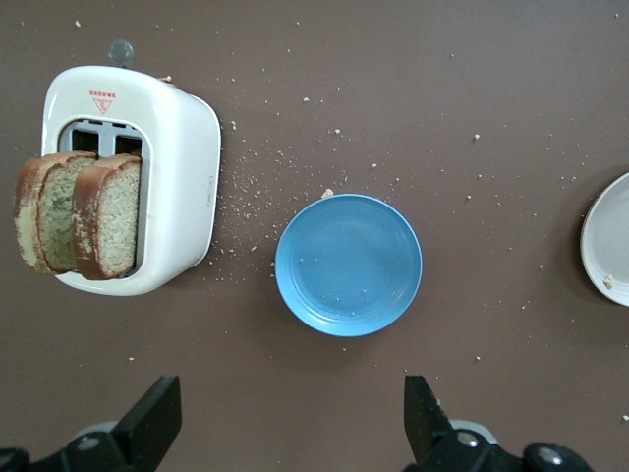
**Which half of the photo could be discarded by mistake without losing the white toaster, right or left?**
right

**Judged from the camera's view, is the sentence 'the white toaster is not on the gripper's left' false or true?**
false

